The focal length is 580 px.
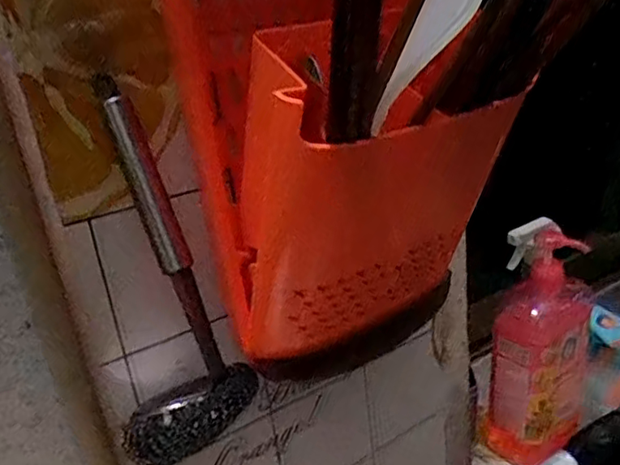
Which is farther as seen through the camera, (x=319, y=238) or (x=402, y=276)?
(x=402, y=276)

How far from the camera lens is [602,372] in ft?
2.711

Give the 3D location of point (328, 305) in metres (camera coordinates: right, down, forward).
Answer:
(0.010, 0.042, 0.331)

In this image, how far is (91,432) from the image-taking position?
1.184ft

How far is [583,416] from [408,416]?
30.4cm

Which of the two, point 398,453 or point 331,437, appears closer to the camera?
point 331,437

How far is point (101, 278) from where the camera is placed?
351 mm

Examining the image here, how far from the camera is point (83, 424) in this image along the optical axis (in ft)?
1.172

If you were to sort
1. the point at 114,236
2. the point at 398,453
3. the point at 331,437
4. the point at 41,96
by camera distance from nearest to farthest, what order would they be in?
the point at 41,96
the point at 114,236
the point at 331,437
the point at 398,453

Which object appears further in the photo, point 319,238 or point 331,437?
point 331,437

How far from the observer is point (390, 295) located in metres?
0.369

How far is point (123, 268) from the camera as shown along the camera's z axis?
1.155ft

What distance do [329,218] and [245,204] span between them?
0.052 m

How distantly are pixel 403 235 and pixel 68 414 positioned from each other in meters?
0.225

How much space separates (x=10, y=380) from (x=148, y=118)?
0.167 m

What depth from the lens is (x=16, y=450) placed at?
1.122 ft

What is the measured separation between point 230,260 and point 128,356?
0.320ft

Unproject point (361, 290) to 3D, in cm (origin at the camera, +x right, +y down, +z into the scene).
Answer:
(3.0, 3.4, 33.9)

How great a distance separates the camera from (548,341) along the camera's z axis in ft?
2.041

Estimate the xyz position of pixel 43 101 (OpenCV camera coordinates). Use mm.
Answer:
(-140, -69, 311)

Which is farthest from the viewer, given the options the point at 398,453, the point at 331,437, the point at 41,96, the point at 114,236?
the point at 398,453

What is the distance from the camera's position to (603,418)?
0.708 meters

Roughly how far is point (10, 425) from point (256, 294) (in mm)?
159
